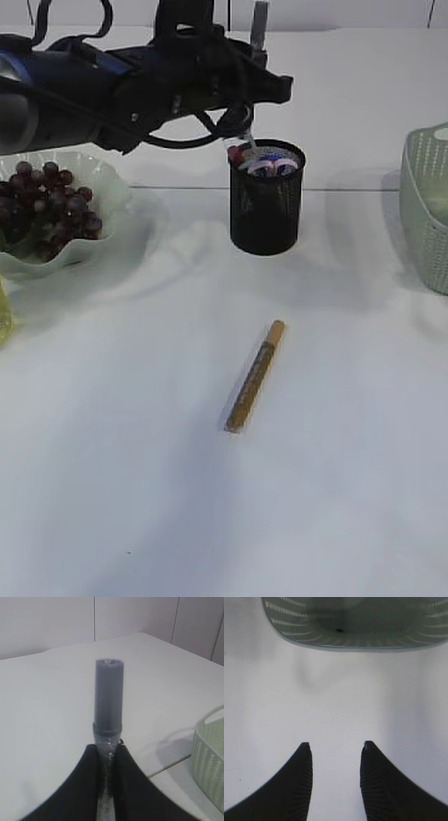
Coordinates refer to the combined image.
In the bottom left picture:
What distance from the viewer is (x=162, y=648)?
797 mm

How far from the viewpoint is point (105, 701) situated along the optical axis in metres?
0.10

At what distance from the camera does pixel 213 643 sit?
1191 millimetres

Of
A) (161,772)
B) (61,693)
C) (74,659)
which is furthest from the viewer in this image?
(74,659)

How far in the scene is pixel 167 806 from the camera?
0.229 ft

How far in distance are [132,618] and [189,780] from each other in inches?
27.56

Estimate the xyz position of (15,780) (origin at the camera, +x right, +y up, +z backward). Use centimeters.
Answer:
(-14.5, -10.8, -34.5)

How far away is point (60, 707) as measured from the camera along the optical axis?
0.50 m

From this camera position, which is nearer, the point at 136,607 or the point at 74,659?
the point at 74,659

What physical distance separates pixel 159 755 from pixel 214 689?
0.28 metres

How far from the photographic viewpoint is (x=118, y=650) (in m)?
0.77

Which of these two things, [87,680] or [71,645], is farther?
[71,645]

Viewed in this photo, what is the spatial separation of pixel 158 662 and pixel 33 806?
53.1 centimetres

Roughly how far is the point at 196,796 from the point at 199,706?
23.3cm

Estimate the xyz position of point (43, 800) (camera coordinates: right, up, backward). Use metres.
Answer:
(-0.096, -0.127, -0.322)

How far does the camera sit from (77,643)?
0.82 metres

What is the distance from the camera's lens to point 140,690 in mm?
568

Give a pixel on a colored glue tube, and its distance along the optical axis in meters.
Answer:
(108, 697), 0.099 meters
